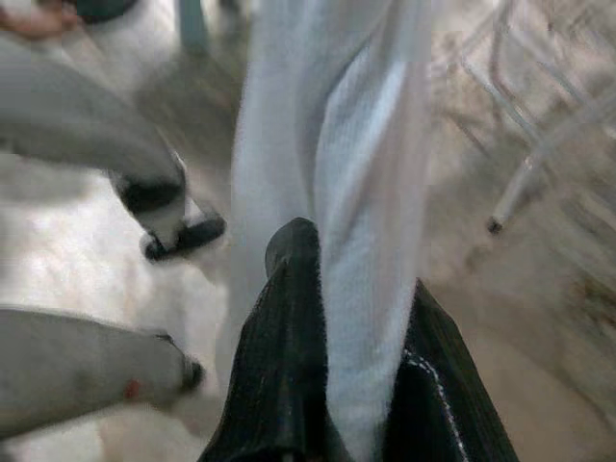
[request] How far away does the spot at (494, 93) sit from the point where this was shot? Use a full sentence.
[reply] From the look of it, the spot at (494, 93) is 96.6 centimetres from the camera.
[request] Is it more than 59 centimetres from the camera to the spot at (541, 149)?
[reply] Yes
[request] What is the distance between the camera and the spot at (194, 88)? Use a full sentence.
[reply] From where the picture was taken, the spot at (194, 88) is about 101.4 centimetres away.
